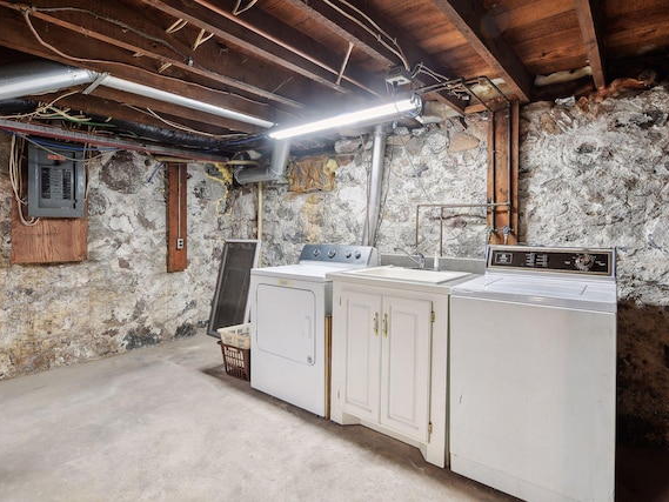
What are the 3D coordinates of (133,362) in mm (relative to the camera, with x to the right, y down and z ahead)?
(-1840, 1022, 3450)

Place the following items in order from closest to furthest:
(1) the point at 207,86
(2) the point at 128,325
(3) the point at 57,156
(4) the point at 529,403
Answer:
(4) the point at 529,403
(1) the point at 207,86
(3) the point at 57,156
(2) the point at 128,325

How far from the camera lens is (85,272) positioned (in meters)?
3.48

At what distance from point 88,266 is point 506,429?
11.8 feet

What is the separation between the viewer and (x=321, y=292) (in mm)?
2451

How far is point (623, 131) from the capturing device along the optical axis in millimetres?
2231

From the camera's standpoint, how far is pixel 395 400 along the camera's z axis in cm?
213

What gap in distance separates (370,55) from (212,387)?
256 cm

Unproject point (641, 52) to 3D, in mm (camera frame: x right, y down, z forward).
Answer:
(1717, -1112, 2114)

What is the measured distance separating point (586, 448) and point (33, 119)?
3995 millimetres

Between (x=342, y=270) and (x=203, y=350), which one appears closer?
(x=342, y=270)

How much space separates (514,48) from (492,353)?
65.8 inches

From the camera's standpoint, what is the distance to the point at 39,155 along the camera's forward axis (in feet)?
10.1

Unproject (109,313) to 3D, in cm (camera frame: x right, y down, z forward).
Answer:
(-217, 60, 365)

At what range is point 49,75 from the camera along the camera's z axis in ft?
6.65

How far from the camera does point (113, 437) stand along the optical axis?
2205 mm

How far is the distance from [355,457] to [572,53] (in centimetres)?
257

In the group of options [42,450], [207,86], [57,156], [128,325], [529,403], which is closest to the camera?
[529,403]

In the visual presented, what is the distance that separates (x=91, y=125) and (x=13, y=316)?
5.58ft

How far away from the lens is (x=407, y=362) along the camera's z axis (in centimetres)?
207

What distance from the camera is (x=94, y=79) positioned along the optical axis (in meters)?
2.12

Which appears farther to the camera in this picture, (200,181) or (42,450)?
(200,181)

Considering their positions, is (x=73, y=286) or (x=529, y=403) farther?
(x=73, y=286)
